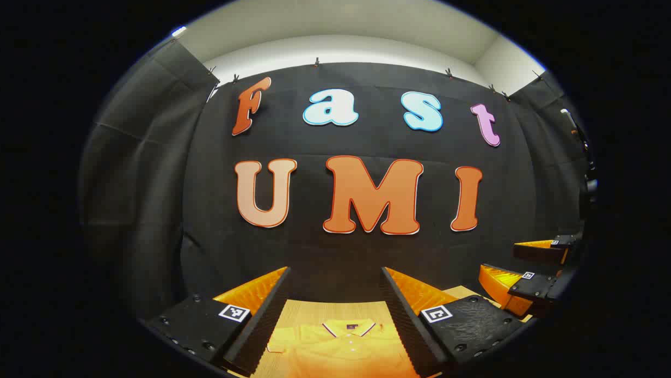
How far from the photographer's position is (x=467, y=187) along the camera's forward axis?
0.678 metres

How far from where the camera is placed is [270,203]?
0.707 meters

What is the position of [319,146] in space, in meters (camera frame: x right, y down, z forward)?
(-0.067, -0.205, 0.713)

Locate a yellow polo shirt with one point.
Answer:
(342, 352)

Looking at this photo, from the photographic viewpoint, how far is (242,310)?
6.2cm

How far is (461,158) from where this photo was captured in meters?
0.698

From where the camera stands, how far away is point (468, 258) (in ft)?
2.157

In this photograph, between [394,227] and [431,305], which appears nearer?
[431,305]

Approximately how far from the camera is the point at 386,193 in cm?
67.7

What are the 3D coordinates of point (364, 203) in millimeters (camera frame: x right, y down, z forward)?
(114, 67, 675)

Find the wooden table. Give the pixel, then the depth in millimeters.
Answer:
(309, 311), 550 millimeters

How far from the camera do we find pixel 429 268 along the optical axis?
65.4 cm

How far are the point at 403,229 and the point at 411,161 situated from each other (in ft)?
1.069

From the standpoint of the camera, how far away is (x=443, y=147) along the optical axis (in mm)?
700

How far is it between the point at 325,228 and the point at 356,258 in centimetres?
19.7

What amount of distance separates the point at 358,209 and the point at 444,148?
537 millimetres

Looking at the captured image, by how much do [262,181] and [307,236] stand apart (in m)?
0.331
